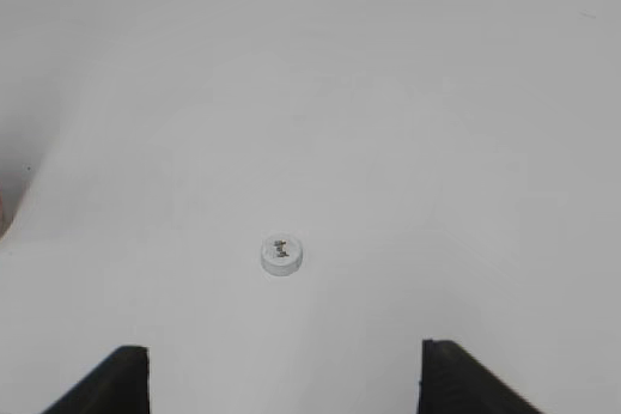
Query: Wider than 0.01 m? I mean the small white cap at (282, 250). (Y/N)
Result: Y
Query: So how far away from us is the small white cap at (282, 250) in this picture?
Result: It's roughly 41.6 cm from the lens.
